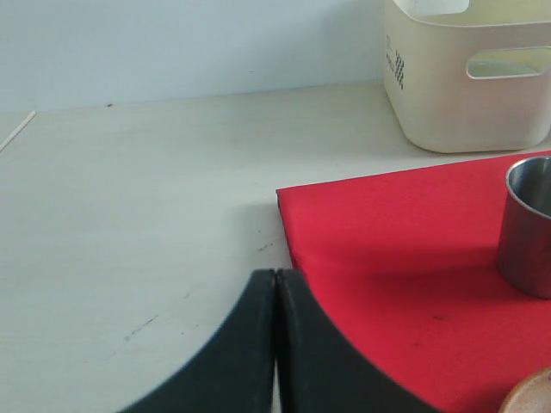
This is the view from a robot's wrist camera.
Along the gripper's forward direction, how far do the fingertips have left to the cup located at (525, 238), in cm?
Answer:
15.0
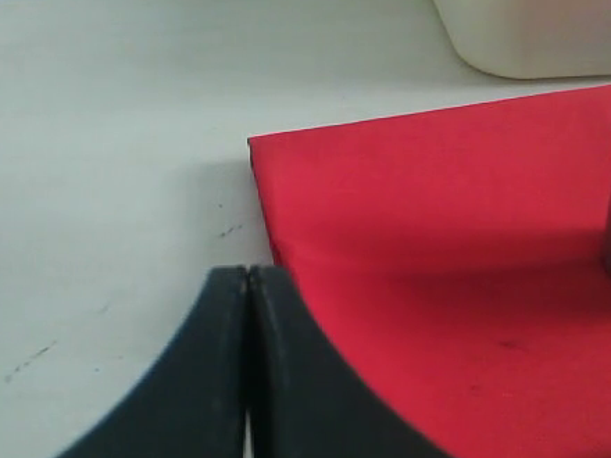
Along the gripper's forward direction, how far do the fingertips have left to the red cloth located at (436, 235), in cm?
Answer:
20.6
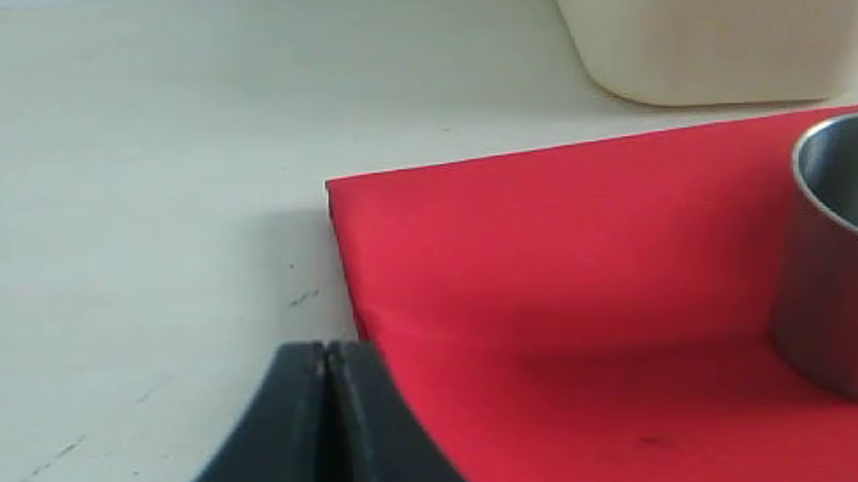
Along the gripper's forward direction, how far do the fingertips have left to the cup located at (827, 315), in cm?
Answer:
15.9
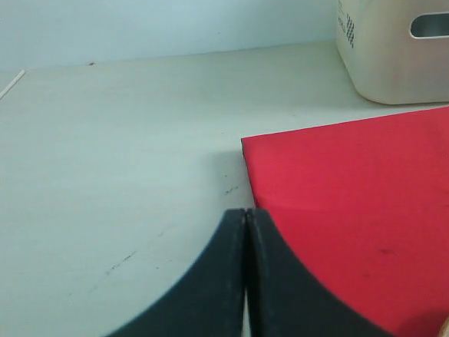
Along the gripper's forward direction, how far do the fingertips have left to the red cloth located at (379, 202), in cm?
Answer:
19.1
